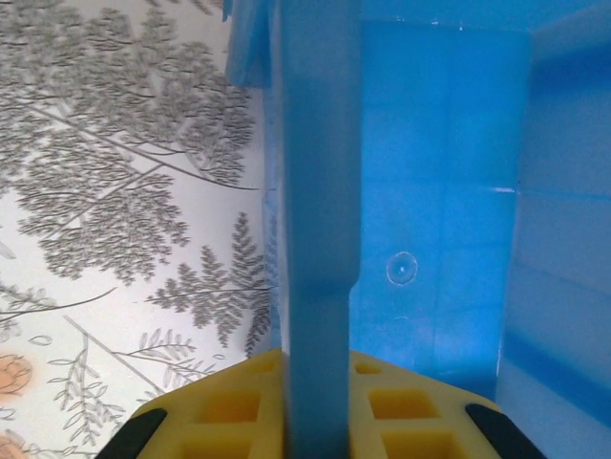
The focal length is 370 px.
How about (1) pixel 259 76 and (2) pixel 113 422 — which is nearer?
(1) pixel 259 76

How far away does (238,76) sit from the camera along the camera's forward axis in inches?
5.58

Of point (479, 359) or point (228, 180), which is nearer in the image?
point (228, 180)

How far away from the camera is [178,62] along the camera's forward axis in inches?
5.63

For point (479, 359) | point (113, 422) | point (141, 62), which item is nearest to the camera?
point (141, 62)

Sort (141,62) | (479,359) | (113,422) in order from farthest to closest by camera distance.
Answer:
(479,359)
(113,422)
(141,62)

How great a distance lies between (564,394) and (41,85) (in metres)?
0.253

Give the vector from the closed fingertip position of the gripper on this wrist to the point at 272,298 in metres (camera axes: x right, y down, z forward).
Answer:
(-0.018, -0.003, 0.077)

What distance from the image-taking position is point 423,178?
0.171 m

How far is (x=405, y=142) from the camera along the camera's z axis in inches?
6.50

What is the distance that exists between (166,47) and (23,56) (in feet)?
0.160

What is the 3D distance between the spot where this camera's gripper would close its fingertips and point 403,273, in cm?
9.5

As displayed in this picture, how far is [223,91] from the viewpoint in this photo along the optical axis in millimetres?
149

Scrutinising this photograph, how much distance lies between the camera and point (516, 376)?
0.635 ft

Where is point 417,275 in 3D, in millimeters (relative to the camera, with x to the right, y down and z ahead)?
(53, 22, 180)

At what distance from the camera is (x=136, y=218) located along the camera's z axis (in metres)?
0.150

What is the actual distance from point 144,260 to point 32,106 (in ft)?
0.226

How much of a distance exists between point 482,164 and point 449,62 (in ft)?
0.163

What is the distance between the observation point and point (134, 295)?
15.5 cm

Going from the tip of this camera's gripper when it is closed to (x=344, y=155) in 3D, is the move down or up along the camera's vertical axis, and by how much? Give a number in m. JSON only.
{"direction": "up", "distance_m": 0.045}

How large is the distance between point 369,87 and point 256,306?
0.108m

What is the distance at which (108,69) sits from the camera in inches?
5.42

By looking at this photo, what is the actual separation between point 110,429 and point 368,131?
174mm

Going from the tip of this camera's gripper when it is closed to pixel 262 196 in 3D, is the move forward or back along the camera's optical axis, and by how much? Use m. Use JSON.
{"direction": "forward", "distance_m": 0.067}

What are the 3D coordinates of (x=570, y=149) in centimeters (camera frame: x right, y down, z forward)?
(11.3, -3.5, 15.8)

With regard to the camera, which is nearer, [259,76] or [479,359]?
[259,76]

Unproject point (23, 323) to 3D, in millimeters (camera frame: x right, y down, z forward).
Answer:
(-114, 37, 147)
